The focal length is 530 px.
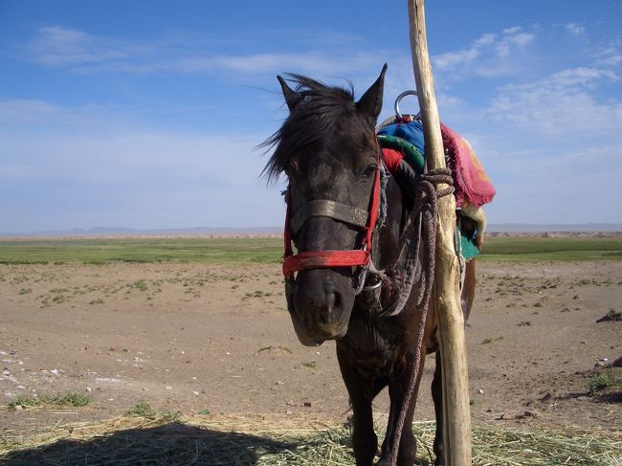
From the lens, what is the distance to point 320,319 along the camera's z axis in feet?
7.93

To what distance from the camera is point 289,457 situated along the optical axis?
16.1 feet

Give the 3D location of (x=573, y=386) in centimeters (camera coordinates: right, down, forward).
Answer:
(398, 232, 809)

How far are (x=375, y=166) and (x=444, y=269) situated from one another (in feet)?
2.47

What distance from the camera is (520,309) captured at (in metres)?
17.5

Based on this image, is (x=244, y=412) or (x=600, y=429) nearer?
(x=600, y=429)

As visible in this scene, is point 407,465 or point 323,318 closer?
point 323,318

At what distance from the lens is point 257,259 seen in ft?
149

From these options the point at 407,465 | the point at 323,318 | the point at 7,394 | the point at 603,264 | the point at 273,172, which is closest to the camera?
the point at 323,318

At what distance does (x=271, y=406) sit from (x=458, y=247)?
508cm

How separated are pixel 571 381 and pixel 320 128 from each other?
7528 mm

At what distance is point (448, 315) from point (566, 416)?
4.43 metres

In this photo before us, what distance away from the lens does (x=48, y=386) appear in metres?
7.84

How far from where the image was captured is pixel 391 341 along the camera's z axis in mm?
3316

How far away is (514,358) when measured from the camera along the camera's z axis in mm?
10719

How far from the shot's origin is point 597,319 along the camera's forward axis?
14688mm

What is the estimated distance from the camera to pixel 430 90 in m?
3.16

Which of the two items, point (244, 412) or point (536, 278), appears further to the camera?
point (536, 278)

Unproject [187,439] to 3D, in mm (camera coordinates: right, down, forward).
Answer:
(-1202, 2006, 5172)

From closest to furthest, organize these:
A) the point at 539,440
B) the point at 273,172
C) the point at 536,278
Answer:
the point at 273,172 < the point at 539,440 < the point at 536,278

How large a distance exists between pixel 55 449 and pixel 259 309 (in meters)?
13.1

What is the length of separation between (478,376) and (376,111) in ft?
25.0

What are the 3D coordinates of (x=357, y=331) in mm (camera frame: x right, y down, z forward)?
(285, 606, 3275)
